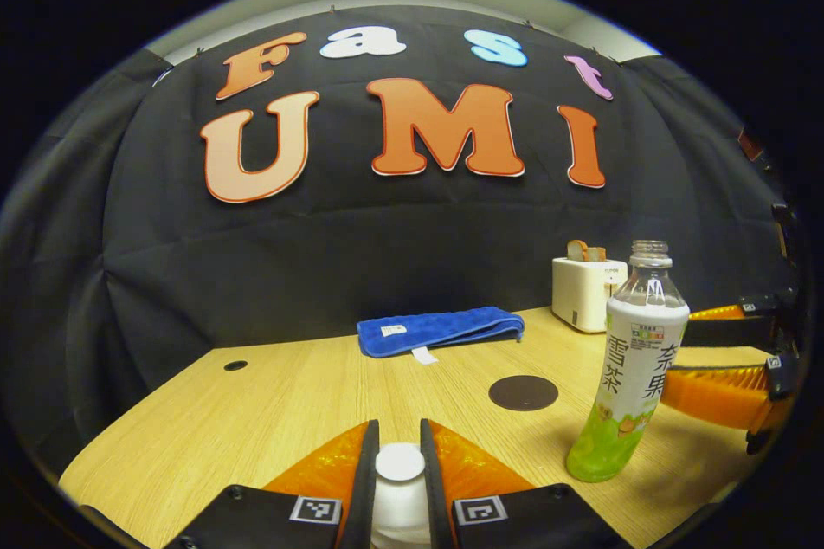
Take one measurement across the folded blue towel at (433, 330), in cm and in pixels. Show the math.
True size: about 35.6 cm
Edge pixels: (358, 340), (521, 319)
Size in the image = sqrt((521 - 358)^2 + (340 - 319)^2) = 164 px
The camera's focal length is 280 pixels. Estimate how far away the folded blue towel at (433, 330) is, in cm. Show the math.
Distance = focal length * true size / size in the image = 280 * 35.6 / 164 = 60.8 cm
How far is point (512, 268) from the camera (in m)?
0.64
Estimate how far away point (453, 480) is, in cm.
8.8
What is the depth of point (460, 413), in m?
0.33
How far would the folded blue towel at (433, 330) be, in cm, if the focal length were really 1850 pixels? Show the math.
Distance = focal length * true size / size in the image = 1850 * 35.6 / 164 = 401.6 cm
